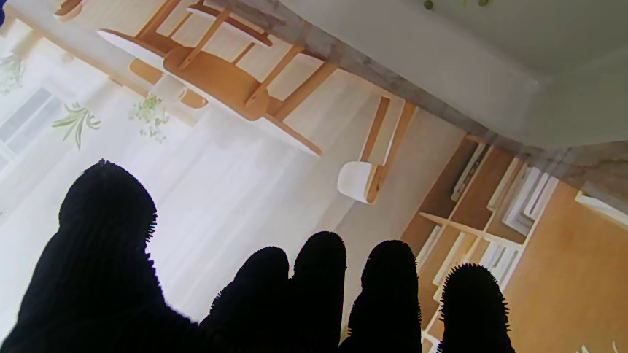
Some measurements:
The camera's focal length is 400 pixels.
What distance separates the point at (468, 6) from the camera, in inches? approximately 9.8 in
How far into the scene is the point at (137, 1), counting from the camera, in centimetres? approximately 61.4 cm
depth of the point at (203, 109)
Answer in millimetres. approximately 516 mm
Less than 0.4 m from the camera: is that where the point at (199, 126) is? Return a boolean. false
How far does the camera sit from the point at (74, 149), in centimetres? approximately 51.0 cm
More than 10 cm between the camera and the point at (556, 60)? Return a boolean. true
